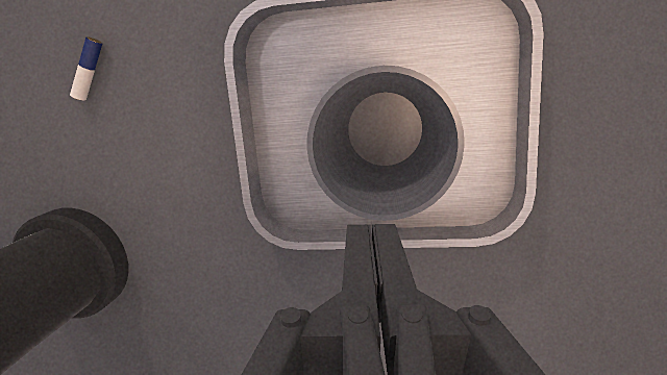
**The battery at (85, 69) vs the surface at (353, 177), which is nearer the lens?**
The surface at (353, 177) is nearer the lens.

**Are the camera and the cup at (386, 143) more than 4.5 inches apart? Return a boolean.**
True

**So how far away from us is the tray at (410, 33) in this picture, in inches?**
It's about 10.3 inches away.

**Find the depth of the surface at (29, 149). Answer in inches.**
Maybe 12.6 inches.

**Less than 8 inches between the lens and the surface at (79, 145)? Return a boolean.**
False

